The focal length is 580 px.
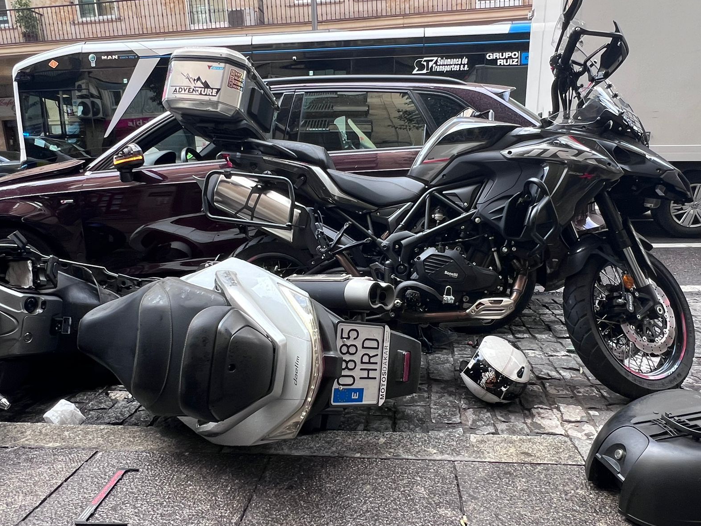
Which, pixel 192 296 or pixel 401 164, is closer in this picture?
pixel 192 296

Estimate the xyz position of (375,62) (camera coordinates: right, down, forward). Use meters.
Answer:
(0.48, -3.80, 11.08)

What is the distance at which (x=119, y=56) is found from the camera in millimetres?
10991

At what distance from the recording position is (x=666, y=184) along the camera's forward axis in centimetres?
299

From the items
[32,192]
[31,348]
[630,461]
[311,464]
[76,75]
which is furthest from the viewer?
[76,75]

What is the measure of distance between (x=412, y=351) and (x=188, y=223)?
2599 millimetres

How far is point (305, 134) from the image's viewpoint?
17.1ft

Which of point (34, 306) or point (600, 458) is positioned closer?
point (600, 458)

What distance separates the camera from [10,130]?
27586 millimetres

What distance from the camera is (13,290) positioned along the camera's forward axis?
9.96ft

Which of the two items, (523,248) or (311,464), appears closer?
(311,464)

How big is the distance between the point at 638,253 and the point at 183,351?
2.41 metres

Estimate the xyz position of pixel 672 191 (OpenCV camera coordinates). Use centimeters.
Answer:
(166, -37, 300)

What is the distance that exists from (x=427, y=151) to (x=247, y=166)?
1.07 m

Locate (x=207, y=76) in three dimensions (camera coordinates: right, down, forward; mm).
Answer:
(-815, -1058, 3326)

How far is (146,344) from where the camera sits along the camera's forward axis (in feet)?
6.92

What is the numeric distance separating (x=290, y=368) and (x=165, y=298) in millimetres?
546

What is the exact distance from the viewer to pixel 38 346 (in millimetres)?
2997

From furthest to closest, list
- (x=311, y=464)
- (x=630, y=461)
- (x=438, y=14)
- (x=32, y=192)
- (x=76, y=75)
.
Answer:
(x=438, y=14), (x=76, y=75), (x=32, y=192), (x=311, y=464), (x=630, y=461)

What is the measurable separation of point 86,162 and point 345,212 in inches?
110

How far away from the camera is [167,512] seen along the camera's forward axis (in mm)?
2096

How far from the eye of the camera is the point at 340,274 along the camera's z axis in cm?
334

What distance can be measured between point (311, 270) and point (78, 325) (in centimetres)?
129
